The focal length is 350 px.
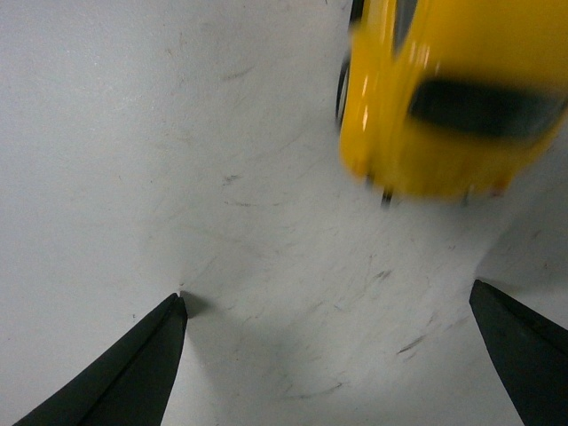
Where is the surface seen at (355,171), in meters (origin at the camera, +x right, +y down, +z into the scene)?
(0.015, -0.010, 0.077)

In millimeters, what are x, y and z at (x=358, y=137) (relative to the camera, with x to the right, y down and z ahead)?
(15, -16, 71)

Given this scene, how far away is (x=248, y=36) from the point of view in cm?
8.3

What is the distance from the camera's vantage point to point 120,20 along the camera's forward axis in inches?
3.25

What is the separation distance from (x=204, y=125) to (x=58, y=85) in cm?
3.8

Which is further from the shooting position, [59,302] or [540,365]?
[59,302]

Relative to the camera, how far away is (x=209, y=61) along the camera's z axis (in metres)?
0.085

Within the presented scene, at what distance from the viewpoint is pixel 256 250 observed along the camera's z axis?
100 millimetres

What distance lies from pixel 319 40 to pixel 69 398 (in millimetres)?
90

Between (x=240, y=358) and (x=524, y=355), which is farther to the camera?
(x=240, y=358)

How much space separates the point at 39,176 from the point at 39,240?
0.75 inches

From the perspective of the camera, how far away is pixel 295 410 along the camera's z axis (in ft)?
0.378

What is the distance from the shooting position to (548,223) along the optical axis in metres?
0.097

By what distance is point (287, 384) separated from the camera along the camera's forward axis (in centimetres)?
11.3

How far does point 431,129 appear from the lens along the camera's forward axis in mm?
61

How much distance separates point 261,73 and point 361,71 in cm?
2.8

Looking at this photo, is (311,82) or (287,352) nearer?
(311,82)

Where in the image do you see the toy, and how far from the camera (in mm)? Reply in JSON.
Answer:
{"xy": [444, 98], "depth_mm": 59}
